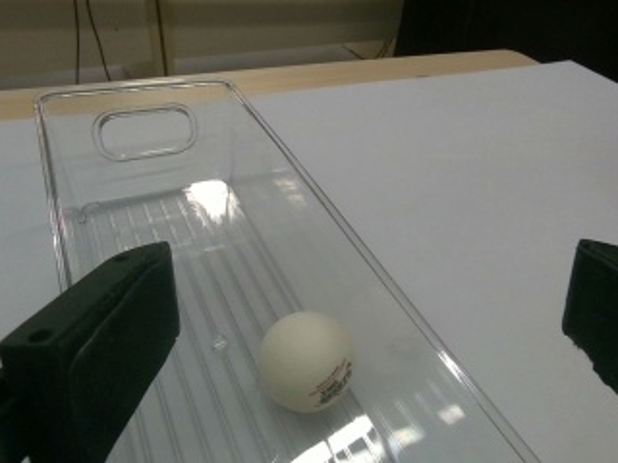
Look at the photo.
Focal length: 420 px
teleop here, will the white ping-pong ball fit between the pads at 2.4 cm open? No
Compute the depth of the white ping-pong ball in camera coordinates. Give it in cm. 16.0 cm
